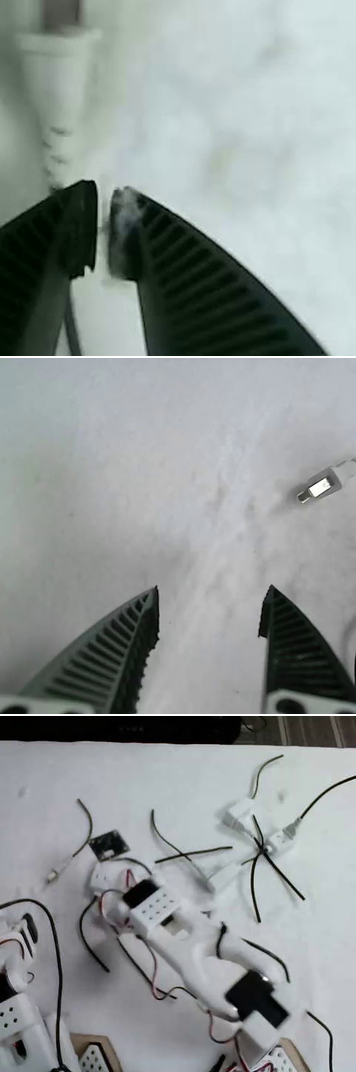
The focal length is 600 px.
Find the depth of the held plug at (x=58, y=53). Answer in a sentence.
I'd estimate 5.7 inches.
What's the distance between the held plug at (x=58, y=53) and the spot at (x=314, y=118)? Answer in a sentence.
My estimate is 2.6 inches.
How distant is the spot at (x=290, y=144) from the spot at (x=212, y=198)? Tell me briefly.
Estimated: 1.0 inches.
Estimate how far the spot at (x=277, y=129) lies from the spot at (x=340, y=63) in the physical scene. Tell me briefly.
Best guess: 0.9 inches.
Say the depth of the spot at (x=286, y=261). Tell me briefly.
Approximately 6.6 inches.
